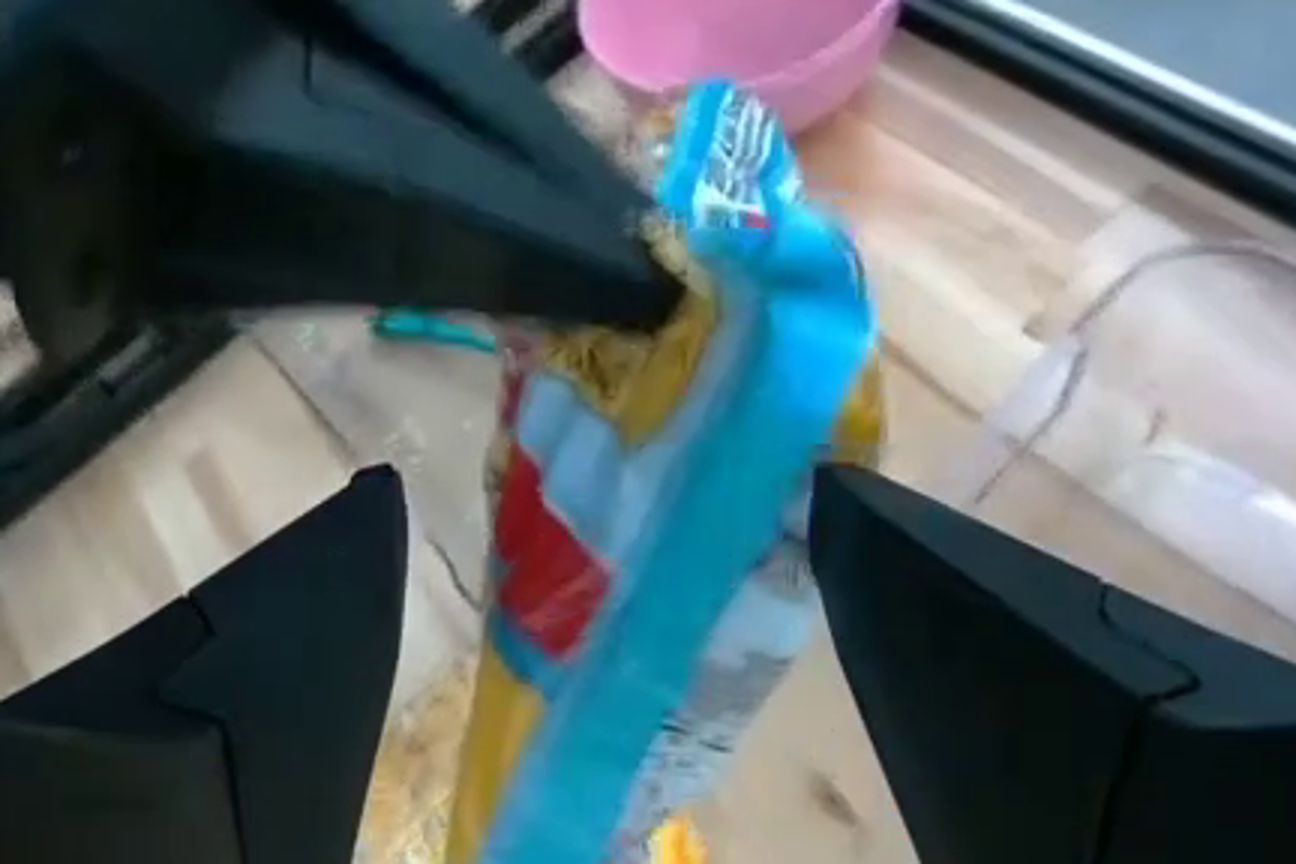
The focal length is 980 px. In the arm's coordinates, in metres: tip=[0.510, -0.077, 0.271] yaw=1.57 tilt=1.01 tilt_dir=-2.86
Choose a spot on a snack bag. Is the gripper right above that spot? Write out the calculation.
Snack bag: pixel (679, 448)
Spot straight below the gripper: (643, 538)
Error right in the picture: about 0.006 m
Error up in the picture: about 0.008 m
Picture right, in the arm's axes = (cos(yaw), sin(yaw)) = (cos(1.57), sin(1.57)) = (0.001, 1.000)
Picture up, in the arm's axes = (-sin(yaw), cos(yaw)) = (-1.000, 0.001)
Move = error right * picture right + error up * picture up = 0.006 * (0.001, 1.000) + 0.008 * (-1.000, 0.001) = (-0.008, 0.006) m
Target = tip + move = (0.510, -0.077) + (-0.008, 0.006) = (0.502, -0.071) m
Distance to move = sqrt((-0.008)^2 + 0.006^2) = 0.010 m
Lined up (within 0.02 m)? 0.010 < 0.02, so yes
